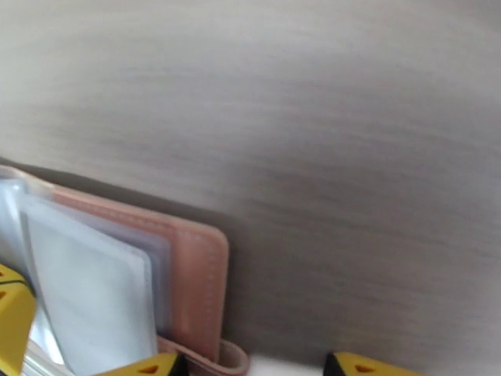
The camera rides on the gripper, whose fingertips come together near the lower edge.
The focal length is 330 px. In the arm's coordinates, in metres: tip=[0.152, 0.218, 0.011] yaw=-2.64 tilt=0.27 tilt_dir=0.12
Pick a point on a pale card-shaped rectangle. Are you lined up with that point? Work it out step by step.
Pale card-shaped rectangle: pixel (85, 293)
Spot straight below the gripper: (274, 359)
Gap right in the picture ≈ -0.059 m
Gap up in the picture ≈ 0.022 m
Picture right, in the arm's axes = (cos(yaw), sin(yaw)) = (cos(-2.64), sin(-2.64)) = (-0.877, -0.481)
Picture up, in the arm's axes = (-sin(yaw), cos(yaw)) = (0.481, -0.877)
Move = gap right × picture right + gap up × picture up = -0.059 × (-0.877, -0.481) + 0.022 × (0.481, -0.877) = (0.062, 0.009) m
Target = tip + move = (0.152, 0.218) + (0.062, 0.009) = (0.214, 0.227) m
Length of the move = √(0.062² + 0.009²) = 0.063 m
Lined up (within 0.02 m)? 0.063 ≥ 0.02, so no
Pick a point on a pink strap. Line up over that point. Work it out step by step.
Pink strap: pixel (225, 360)
Spot straight below the gripper: (274, 359)
Gap right in the picture ≈ -0.015 m
Gap up in the picture ≈ 0.000 m
Picture right, in the arm's axes = (cos(yaw), sin(yaw)) = (cos(-2.64), sin(-2.64)) = (-0.877, -0.481)
Picture up, in the arm's axes = (-sin(yaw), cos(yaw)) = (0.481, -0.877)
Move = gap right × picture right + gap up × picture up = -0.015 × (-0.877, -0.481) + 0.000 × (0.481, -0.877) = (0.013, 0.007) m
Target = tip + move = (0.152, 0.218) + (0.013, 0.007) = (0.165, 0.225) m
Length of the move = √(0.013² + 0.007²) = 0.015 m
Lined up before moving (within 0.02 m)? 0.015 < 0.02, so yes
